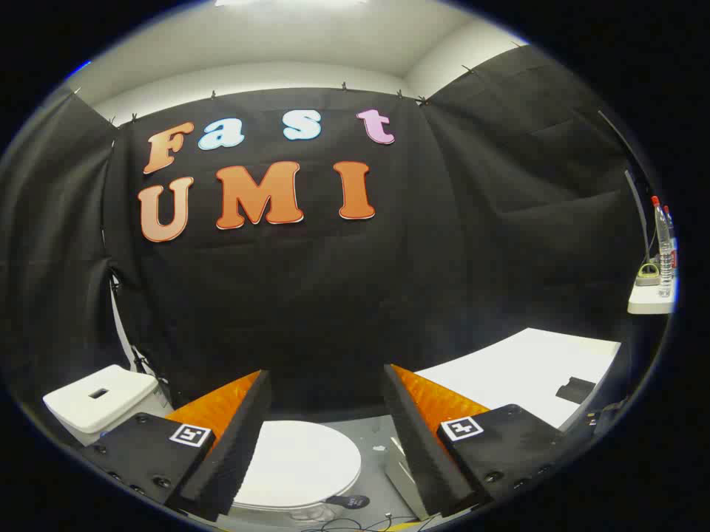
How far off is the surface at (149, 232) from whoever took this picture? Roughly 0.867 metres
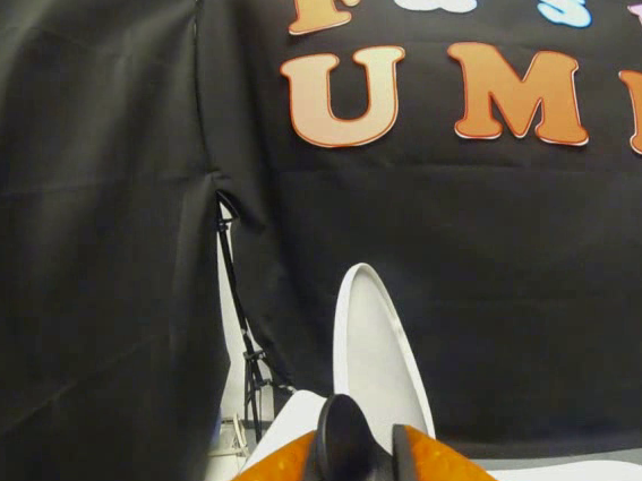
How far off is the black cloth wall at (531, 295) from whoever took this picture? Roughly 0.934 metres
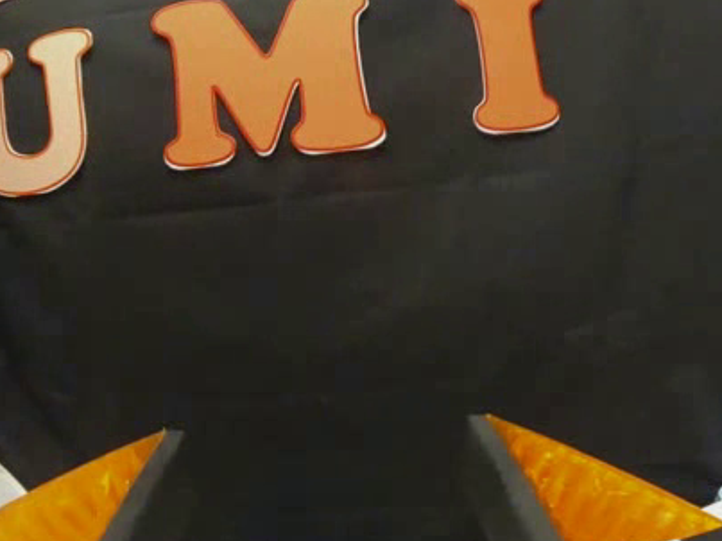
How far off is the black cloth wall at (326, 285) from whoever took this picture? Roughly 1.055 metres
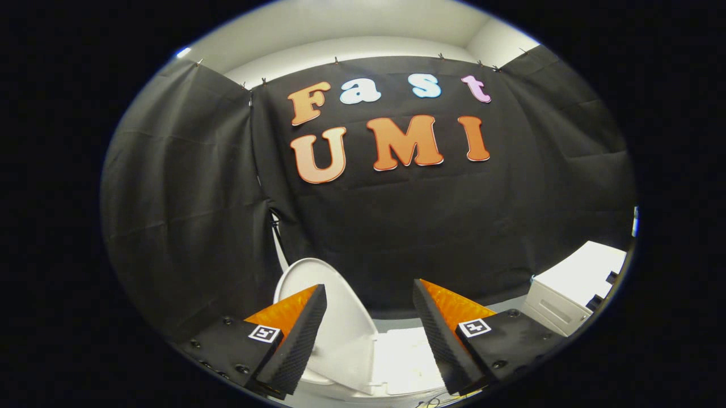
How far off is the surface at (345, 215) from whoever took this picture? Roughly 1.074 metres
